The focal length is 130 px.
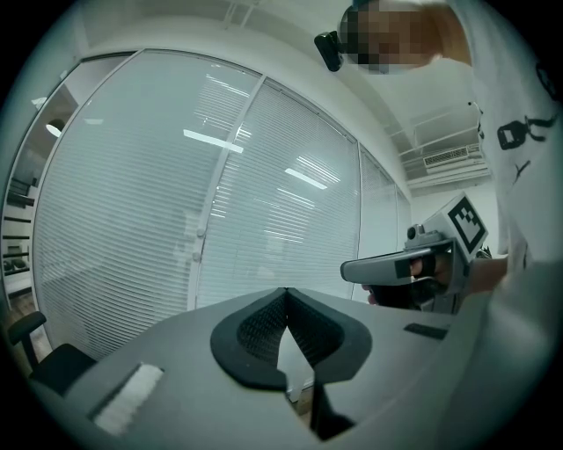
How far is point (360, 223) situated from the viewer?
102.4cm

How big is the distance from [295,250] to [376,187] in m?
1.263

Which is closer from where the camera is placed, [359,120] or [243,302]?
[243,302]

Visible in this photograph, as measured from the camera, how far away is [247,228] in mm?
585

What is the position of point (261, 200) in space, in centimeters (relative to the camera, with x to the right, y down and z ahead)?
(-10.2, -11.5, 62.6)

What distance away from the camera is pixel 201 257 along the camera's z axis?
48.2 centimetres

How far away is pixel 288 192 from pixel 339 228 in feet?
1.495

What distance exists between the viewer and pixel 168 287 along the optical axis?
15.99 inches

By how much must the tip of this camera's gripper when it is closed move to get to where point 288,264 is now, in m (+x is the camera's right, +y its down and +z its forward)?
(0.024, 0.152, 0.563)

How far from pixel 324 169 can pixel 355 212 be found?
44.7cm

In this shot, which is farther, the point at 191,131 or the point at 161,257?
the point at 191,131

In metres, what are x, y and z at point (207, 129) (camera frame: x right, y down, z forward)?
(-0.367, -0.463, 0.511)

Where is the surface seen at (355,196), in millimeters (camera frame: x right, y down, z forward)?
(618, -241, 1030)

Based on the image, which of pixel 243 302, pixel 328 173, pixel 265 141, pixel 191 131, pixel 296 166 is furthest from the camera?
pixel 328 173

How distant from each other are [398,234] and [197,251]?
226.3cm

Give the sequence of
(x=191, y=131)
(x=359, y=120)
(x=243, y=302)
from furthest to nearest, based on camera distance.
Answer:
(x=359, y=120) > (x=191, y=131) > (x=243, y=302)

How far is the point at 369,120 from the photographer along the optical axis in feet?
4.919

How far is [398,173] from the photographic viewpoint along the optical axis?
1831mm

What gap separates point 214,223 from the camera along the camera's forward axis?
1.694 ft

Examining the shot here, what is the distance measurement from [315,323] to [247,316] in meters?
0.040

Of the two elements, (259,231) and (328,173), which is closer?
(259,231)

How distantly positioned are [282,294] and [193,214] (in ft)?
1.772

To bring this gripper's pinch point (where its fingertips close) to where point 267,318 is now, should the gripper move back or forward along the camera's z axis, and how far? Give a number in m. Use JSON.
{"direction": "back", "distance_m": 0.036}

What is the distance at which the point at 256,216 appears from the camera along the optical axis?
0.609 metres

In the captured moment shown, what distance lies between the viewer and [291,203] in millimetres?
708

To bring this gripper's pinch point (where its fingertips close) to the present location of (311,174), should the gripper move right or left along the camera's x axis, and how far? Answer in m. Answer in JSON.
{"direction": "right", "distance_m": 0.175}

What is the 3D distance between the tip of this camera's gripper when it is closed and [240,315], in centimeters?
5.7
